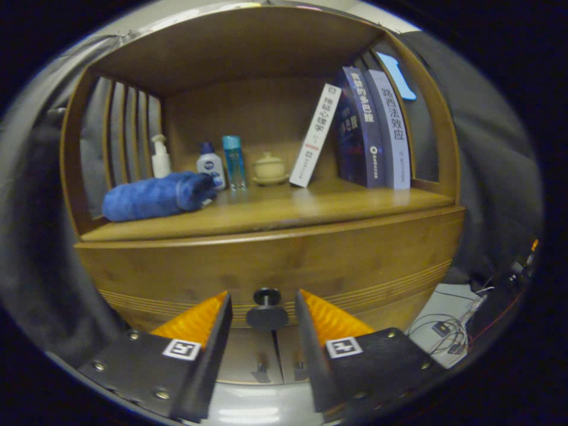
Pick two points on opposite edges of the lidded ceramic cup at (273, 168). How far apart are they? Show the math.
Physical size ≈ 6.9 cm
Opposite edges: (253, 168), (286, 168)
Apparent size = 286 - 253 = 33 px
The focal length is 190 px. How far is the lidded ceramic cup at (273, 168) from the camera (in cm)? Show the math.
Distance from the camera = focal length × physical size / apparent size = 190 × 6.9 / 33 = 39.7 cm
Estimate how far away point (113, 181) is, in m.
0.268
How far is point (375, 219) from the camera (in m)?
0.169
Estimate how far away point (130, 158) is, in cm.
31.9
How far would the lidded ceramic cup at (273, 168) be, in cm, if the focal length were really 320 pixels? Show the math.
Distance from the camera = focal length × physical size / apparent size = 320 × 6.9 / 33 = 66.9 cm
